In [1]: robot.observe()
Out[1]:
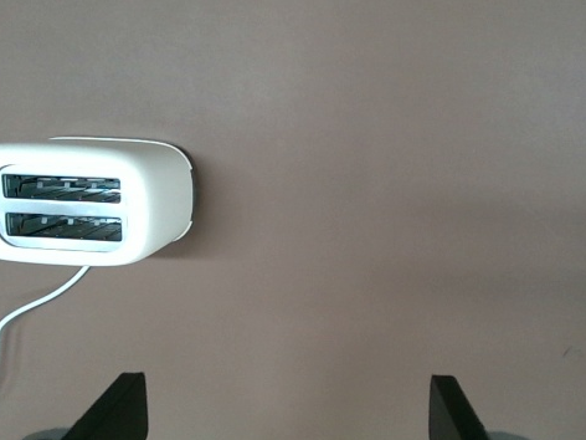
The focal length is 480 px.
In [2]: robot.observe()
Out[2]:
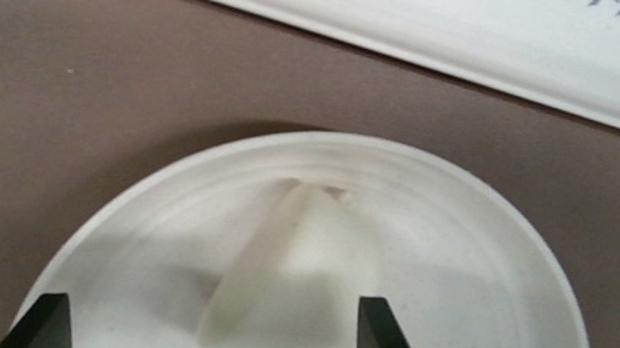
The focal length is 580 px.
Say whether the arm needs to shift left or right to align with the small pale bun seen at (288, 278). Right
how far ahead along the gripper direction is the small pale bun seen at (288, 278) 0.3 in
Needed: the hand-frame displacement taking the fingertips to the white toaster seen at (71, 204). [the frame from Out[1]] 10.2 in to the left; 1.9 in up; 14.3 in forward
